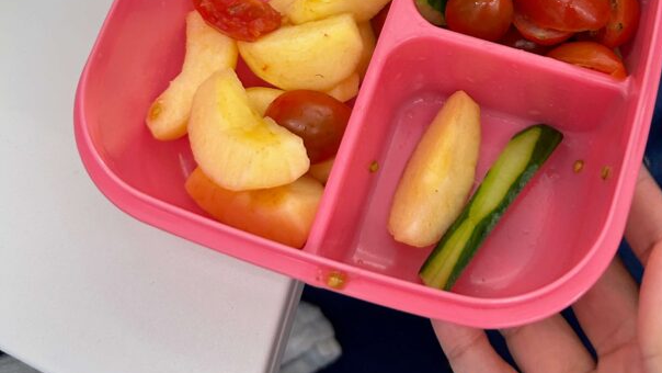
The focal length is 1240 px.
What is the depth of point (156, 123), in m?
0.37
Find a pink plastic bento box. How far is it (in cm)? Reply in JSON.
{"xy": [399, 64], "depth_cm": 38.5}
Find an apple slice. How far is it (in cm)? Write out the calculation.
Location: (437, 174)
Endpoints: (409, 244), (469, 97)
Size in pixels = √((469 − 409)² + (244 − 97)²) = 159 px
Real size ≈ 4.8 cm
Distance from the camera = focal length × real size / size in pixels = 1240 × 4.8 / 159 = 37.4 cm
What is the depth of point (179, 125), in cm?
37.2
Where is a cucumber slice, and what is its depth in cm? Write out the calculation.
Location: (488, 203)
Endpoints: (427, 285), (547, 126)
Size in pixels = √((547 − 427)² + (285 − 126)²) = 199 px
Real size ≈ 5.9 cm
Distance from the camera = focal length × real size / size in pixels = 1240 × 5.9 / 199 = 36.8 cm
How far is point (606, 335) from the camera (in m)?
0.41
